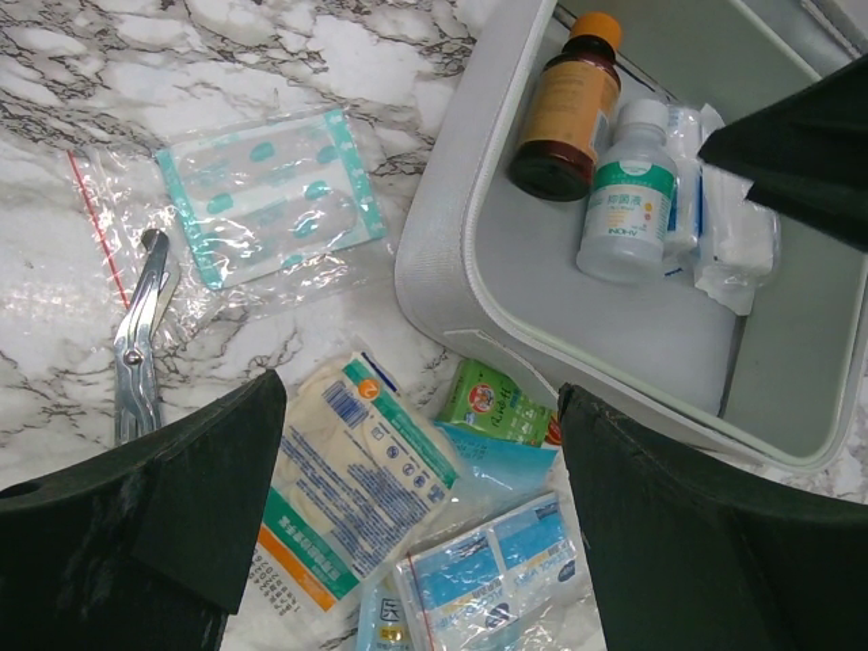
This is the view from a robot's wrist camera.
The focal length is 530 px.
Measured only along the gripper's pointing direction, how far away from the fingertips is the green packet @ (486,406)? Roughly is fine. About 6cm
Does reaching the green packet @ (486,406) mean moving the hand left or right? Right
